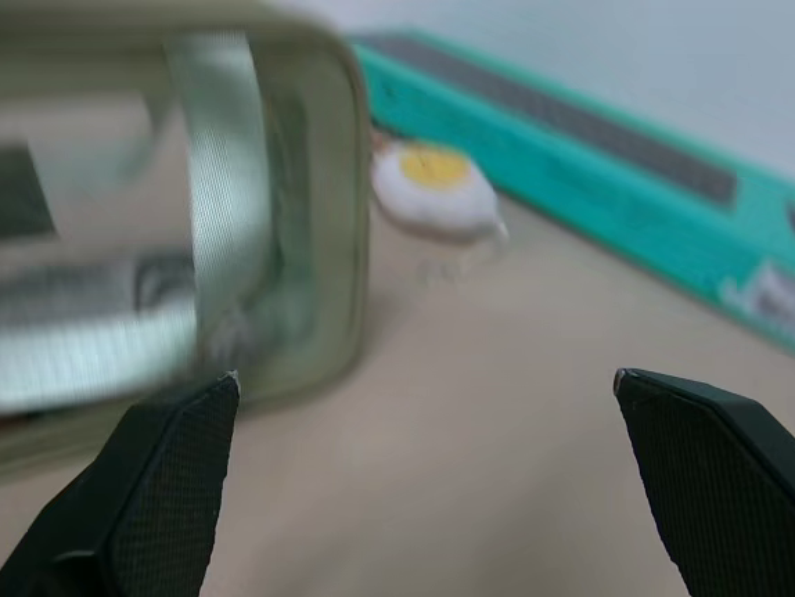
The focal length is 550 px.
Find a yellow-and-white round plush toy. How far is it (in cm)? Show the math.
Position in the image: (430, 187)
Edge pixels: (431, 234), (447, 149)
Span in pixels = √((447 - 431)² + (234 - 149)²) = 86 px
Physical span ≈ 6.1 cm
Depth = focal length · physical span / span in pixels = 550 · 6.1 / 86 = 39.0 cm
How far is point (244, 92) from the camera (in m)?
0.166
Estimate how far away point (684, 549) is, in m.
0.079
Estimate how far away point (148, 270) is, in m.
0.189
